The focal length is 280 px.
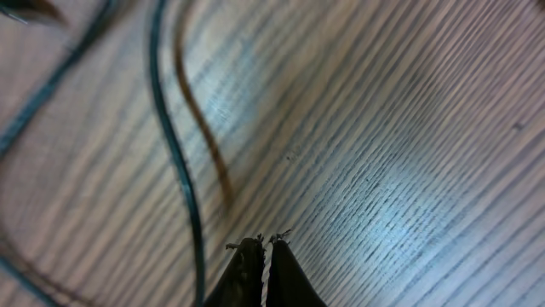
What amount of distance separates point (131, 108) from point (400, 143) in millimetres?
118

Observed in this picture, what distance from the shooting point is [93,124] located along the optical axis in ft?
0.40

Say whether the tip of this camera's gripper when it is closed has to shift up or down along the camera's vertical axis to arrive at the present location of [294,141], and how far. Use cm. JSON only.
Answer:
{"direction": "up", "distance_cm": 4.0}

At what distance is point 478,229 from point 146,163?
6.19 inches

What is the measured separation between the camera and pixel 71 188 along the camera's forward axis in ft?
0.43

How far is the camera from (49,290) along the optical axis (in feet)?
0.47

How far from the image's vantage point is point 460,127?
4.62 inches

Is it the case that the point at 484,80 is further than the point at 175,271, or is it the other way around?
the point at 175,271

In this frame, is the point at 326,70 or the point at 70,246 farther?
the point at 70,246

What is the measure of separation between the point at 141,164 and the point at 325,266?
100 mm

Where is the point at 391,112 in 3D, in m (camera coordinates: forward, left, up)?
(0.117, -0.052, 0.017)

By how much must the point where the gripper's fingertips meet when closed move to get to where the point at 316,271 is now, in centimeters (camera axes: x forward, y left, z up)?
(4.1, -2.3, -2.4)

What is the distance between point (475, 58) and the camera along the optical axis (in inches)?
4.37

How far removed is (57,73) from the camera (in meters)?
0.12

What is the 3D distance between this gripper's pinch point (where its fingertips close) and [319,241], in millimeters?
45

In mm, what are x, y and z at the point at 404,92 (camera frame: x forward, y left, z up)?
(115, -56, 25)

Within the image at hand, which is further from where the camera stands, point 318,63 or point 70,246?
point 70,246

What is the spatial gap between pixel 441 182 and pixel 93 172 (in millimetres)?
159

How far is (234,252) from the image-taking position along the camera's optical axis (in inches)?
5.27

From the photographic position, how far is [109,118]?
0.398ft

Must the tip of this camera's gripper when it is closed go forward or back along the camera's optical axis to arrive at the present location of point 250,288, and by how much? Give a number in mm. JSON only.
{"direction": "back", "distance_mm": 34}

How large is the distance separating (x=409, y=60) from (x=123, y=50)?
11.8 centimetres

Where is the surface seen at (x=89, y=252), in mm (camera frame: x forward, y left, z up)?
(138, 91, -51)

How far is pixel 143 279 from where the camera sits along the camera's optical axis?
0.14m

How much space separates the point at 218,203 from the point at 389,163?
0.08 m
